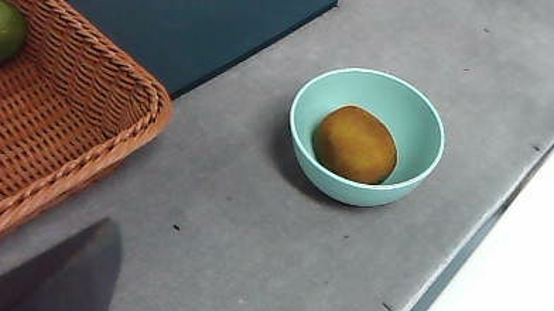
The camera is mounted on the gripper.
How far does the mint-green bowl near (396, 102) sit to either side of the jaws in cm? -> 3 right
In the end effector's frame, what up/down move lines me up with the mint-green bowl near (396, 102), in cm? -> 14 down
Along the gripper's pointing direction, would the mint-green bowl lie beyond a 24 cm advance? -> Yep.
